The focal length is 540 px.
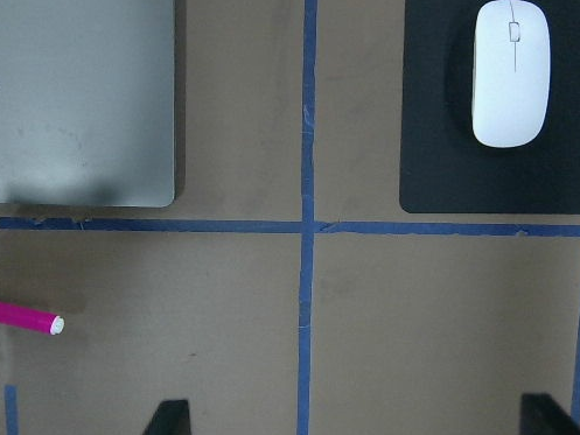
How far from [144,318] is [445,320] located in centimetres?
25.2

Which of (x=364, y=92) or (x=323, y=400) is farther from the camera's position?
(x=323, y=400)

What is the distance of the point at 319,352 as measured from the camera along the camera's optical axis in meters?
0.459

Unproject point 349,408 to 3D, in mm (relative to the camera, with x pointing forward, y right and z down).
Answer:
(466, 51, 164)

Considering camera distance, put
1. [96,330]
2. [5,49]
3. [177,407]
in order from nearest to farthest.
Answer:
[177,407], [5,49], [96,330]

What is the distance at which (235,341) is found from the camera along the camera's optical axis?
18.07 inches

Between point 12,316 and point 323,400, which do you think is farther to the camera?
point 323,400

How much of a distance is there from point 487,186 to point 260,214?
186mm

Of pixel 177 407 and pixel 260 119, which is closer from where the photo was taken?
pixel 177 407

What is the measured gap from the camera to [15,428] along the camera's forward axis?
1.551ft

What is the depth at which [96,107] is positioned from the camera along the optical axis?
0.427m

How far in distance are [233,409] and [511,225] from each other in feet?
0.921

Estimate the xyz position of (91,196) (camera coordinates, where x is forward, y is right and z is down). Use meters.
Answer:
(0.436, -0.157, -0.017)

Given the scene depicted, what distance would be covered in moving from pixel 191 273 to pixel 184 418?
12.44 inches

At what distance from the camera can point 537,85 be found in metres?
0.399

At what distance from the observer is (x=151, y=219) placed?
0.446 m

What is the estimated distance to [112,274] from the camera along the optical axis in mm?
453

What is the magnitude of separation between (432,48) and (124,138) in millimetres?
252

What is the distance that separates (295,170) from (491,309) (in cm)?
20.2

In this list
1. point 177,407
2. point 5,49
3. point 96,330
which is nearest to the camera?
point 177,407

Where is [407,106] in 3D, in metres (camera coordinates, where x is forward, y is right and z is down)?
(0.430, 0.094, -0.089)

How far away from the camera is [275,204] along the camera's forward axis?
0.442 meters

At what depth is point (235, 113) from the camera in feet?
1.420
